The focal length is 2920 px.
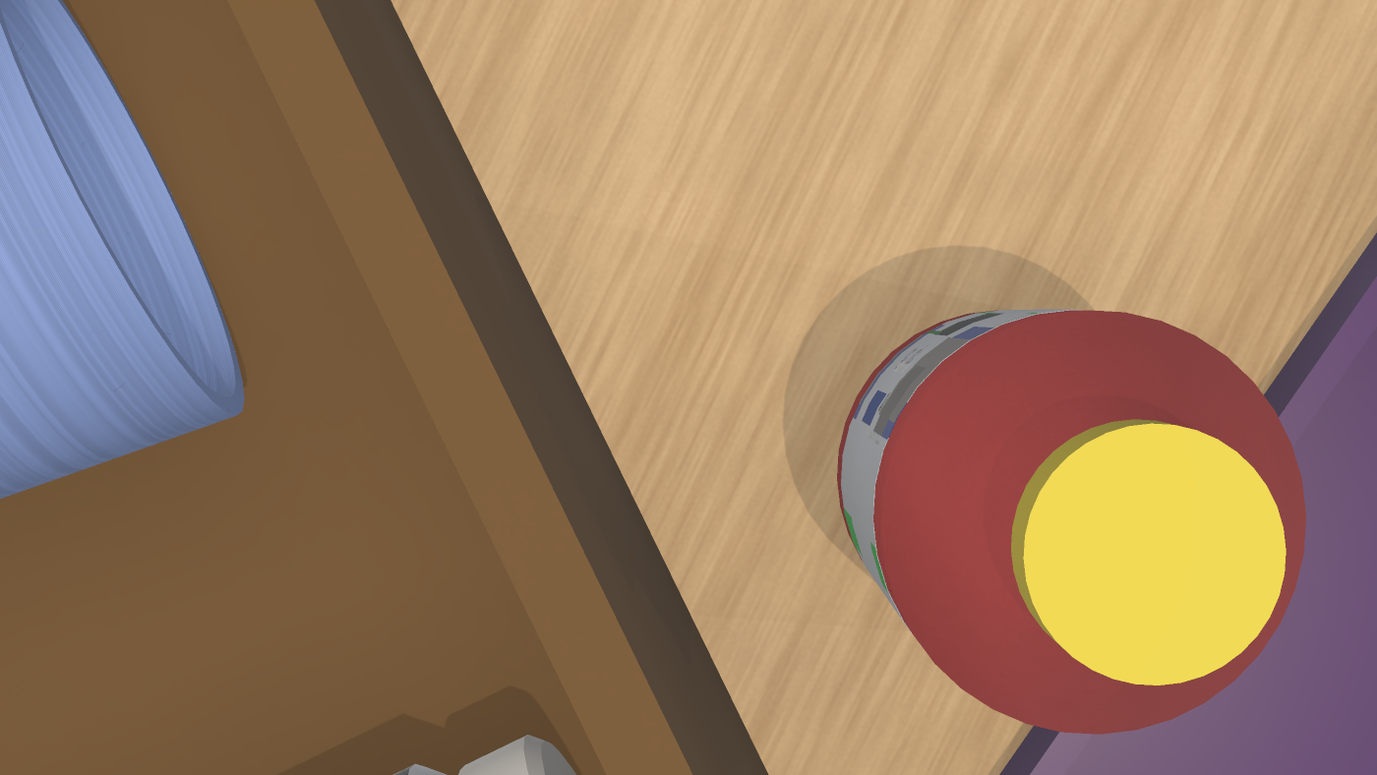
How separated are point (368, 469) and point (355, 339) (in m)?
0.02

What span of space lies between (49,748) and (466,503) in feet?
0.27

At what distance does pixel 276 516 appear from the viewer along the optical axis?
1.627ft

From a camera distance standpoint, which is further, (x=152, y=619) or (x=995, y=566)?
(x=152, y=619)

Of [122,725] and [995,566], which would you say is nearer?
[995,566]

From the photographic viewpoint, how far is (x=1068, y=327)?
1.243 ft

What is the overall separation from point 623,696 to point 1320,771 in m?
0.21

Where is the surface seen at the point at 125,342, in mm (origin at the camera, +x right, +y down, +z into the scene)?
(-81, -6, 421)

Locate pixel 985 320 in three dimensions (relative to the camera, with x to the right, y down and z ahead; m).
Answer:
(0.044, -0.010, 0.435)

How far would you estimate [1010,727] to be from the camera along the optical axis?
0.50 meters

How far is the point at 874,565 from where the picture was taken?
0.42 metres

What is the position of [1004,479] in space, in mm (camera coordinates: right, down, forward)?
(39, 11, 358)

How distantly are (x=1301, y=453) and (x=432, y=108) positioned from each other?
0.16 metres

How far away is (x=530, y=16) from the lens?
19.55 inches

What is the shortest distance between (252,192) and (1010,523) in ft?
0.61

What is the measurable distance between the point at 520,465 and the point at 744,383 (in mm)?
172

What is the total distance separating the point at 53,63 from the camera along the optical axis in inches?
18.96

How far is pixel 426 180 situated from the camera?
36.7 cm

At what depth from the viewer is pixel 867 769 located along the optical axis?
500mm

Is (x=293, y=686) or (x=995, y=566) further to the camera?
(x=293, y=686)

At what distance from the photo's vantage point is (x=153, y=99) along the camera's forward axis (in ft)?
1.62
